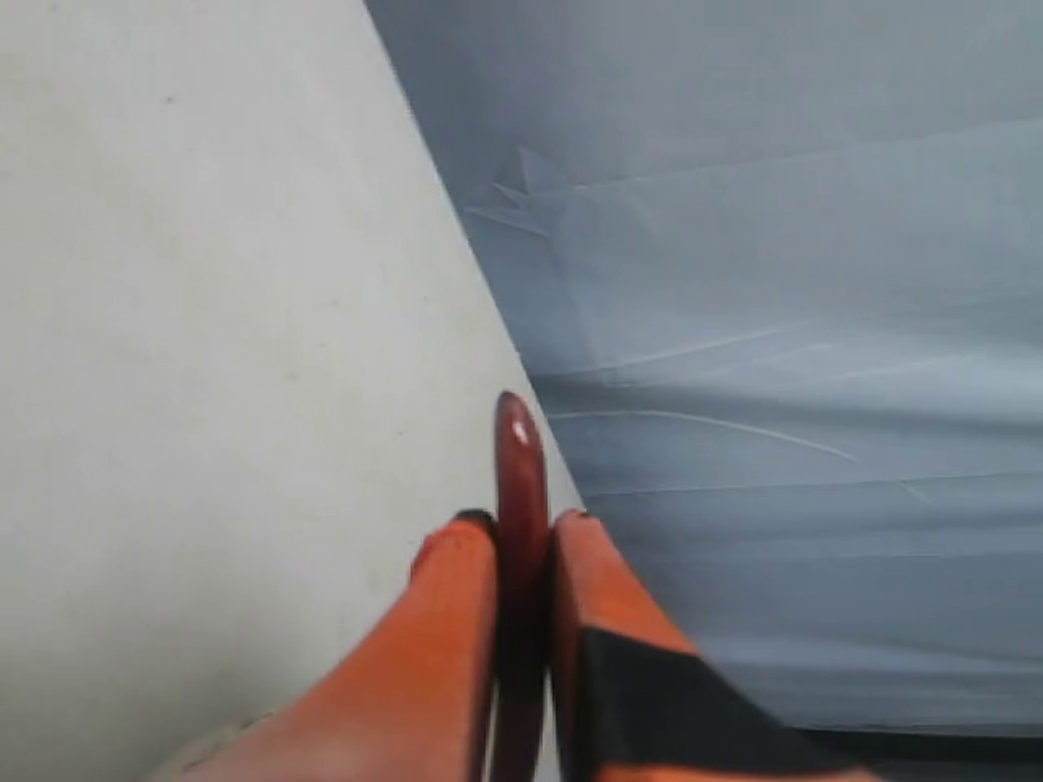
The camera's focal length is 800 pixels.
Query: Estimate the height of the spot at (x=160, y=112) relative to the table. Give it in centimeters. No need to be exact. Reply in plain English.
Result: Its height is 0 centimetres.
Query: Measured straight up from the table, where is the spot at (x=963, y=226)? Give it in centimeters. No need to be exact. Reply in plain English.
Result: It's 30 centimetres up.
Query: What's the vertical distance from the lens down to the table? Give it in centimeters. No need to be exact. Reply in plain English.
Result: It's 12 centimetres up.
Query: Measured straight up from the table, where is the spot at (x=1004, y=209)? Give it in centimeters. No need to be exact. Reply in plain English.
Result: Its height is 33 centimetres.
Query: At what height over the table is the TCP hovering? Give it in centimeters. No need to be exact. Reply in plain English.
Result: The tips are 10 centimetres up.
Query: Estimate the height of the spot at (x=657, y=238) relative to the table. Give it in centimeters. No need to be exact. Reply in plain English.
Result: Its height is 10 centimetres.
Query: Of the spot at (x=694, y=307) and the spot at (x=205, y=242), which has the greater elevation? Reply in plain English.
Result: It's the spot at (x=694, y=307).
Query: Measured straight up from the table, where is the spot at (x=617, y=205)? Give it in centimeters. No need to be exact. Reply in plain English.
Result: Its height is 7 centimetres.
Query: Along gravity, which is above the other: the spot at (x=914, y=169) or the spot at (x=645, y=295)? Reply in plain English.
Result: It's the spot at (x=914, y=169).
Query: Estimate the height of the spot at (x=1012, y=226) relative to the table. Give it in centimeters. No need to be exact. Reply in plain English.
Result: Its height is 34 centimetres.
